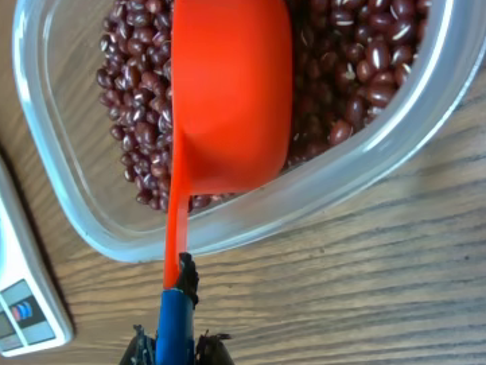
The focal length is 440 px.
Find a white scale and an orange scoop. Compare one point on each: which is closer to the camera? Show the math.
White scale: pixel (16, 303), depth ≈ 37.8 cm
Orange scoop: pixel (232, 82), depth ≈ 11.0 cm
Comparison: 11.0 < 37.8
Answer: orange scoop
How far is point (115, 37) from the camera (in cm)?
18.1
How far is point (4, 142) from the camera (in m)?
0.37
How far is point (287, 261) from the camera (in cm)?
20.3
